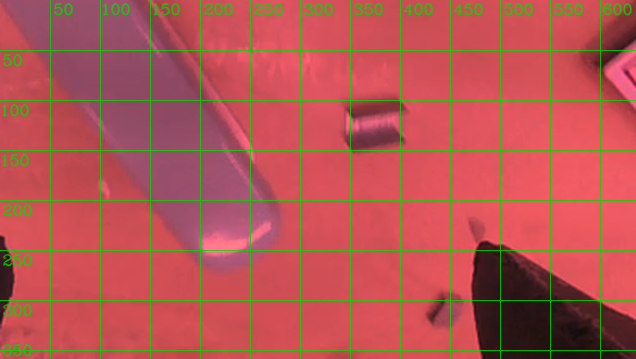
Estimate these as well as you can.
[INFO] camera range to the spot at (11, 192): 0.242 metres.
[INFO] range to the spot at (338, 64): 0.255 metres.
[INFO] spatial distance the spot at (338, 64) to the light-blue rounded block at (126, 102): 0.086 metres.
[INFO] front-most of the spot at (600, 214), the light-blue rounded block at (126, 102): The light-blue rounded block at (126, 102).
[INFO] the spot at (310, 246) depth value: 0.293 metres.
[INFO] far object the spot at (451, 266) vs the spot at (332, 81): The spot at (451, 266).
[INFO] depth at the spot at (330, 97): 0.261 metres.
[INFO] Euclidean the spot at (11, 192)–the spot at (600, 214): 0.233 metres.
